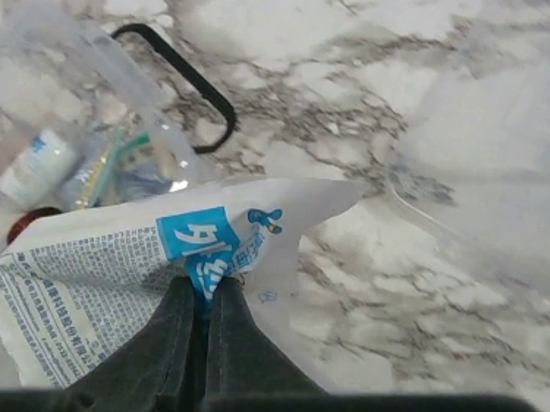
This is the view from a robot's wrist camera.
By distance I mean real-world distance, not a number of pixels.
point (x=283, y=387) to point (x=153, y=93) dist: 15 inches
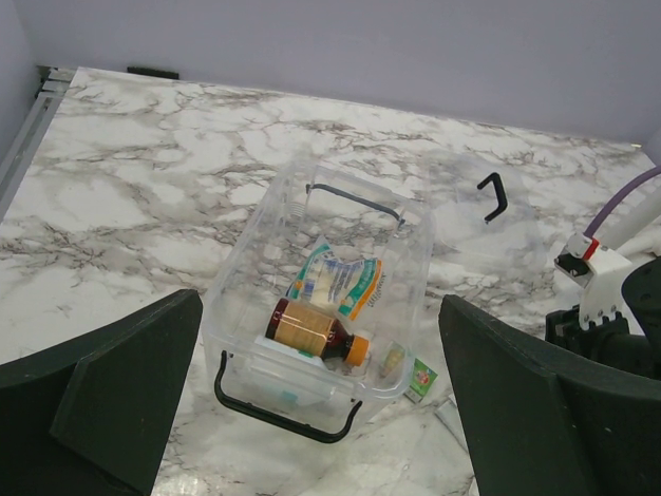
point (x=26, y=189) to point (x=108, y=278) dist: 6 inches
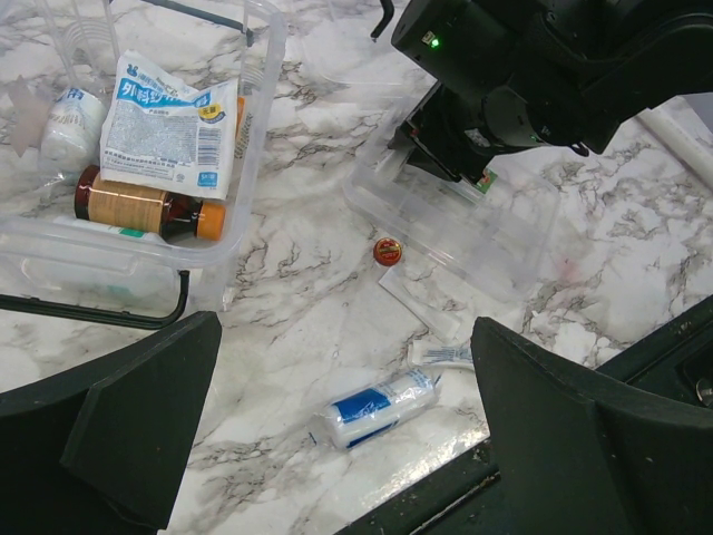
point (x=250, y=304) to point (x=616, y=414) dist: 12 inches
